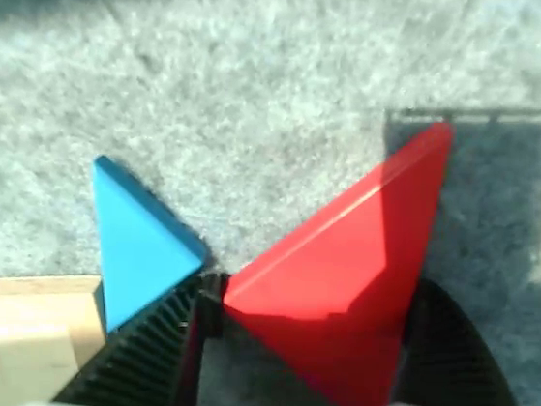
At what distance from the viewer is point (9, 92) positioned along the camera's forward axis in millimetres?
98

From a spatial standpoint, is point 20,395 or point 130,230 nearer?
point 130,230

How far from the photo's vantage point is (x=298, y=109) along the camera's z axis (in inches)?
3.90

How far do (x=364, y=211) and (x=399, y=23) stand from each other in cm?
4.0

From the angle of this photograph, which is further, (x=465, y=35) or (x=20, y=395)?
(x=20, y=395)

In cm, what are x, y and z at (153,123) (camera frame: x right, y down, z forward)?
(-2.7, -1.8, 10.1)

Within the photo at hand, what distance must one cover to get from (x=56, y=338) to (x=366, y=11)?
4.64 inches

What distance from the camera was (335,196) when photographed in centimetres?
10.8

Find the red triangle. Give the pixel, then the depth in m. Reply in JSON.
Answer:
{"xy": [333, 277], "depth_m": 0.104}

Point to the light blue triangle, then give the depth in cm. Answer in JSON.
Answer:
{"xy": [135, 244], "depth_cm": 10.4}

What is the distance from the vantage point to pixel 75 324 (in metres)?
0.114

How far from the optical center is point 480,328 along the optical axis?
123 mm

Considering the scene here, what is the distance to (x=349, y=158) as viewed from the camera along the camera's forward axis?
0.340ft

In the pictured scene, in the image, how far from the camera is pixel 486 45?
0.305ft

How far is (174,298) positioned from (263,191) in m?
0.034

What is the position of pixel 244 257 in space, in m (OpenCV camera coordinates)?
(-0.007, 0.014, 0.115)

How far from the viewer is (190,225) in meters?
0.112

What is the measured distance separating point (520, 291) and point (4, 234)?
0.450ft
